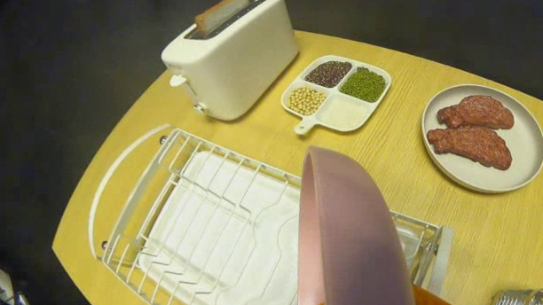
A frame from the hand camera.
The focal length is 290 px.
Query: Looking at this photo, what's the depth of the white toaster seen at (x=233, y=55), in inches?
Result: 16.0
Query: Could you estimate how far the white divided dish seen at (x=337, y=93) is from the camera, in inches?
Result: 17.6
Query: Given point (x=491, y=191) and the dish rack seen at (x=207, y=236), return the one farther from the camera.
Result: dish rack seen at (x=207, y=236)
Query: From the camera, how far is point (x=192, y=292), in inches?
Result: 13.8
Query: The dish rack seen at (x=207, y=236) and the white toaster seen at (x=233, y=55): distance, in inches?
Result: 11.4
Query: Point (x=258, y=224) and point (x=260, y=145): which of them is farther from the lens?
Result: point (x=260, y=145)
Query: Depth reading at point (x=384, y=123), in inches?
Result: 16.0
